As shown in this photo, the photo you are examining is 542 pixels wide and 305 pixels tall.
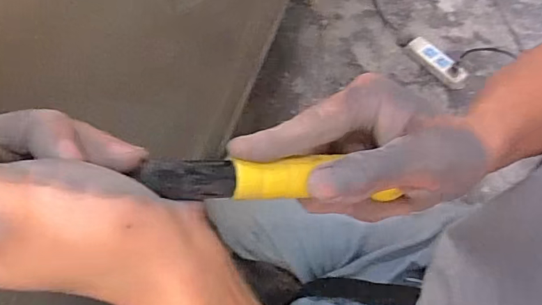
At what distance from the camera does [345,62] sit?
114.0cm

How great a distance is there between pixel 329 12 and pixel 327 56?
17.7cm

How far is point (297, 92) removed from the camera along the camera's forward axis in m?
1.110

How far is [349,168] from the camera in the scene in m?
0.218

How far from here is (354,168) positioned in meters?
0.217

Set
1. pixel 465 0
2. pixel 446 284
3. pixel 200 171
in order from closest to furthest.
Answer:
pixel 200 171 < pixel 446 284 < pixel 465 0

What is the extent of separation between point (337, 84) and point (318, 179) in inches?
37.11

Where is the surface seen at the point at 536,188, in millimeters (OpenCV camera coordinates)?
(211, 29, 340)

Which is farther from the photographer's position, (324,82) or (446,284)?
(324,82)

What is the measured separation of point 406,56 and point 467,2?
29.5 centimetres

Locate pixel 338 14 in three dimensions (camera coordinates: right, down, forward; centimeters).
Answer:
(19.6, -40.0, 123.5)

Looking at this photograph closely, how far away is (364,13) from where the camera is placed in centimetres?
123.1

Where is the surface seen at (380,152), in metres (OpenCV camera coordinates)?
(0.056, 0.000, 0.221)

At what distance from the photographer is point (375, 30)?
1.194 metres

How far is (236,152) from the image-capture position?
0.690 ft

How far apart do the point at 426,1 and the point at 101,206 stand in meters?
1.283

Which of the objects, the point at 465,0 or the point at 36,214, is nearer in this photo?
the point at 36,214

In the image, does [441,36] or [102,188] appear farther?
[441,36]

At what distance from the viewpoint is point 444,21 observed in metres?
1.197

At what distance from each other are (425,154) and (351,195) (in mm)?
42

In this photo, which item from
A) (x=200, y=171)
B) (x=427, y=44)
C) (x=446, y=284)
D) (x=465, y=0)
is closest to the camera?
(x=200, y=171)

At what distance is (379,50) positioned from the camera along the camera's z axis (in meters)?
1.156

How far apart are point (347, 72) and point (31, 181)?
1052 mm
